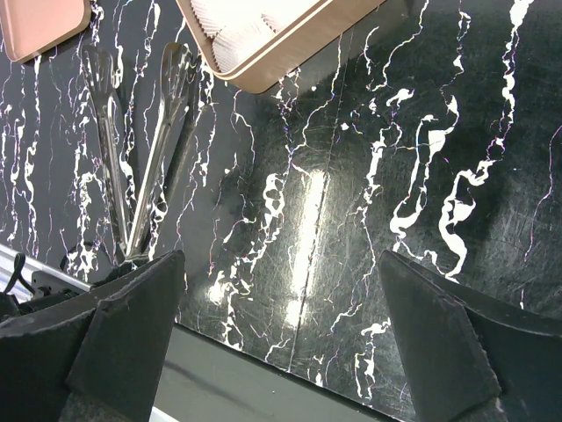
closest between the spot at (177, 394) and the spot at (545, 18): the spot at (545, 18)
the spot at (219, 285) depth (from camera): 0.392 m
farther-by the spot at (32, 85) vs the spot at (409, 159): 0.223 m
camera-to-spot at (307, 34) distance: 0.291 m
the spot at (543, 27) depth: 0.248 m
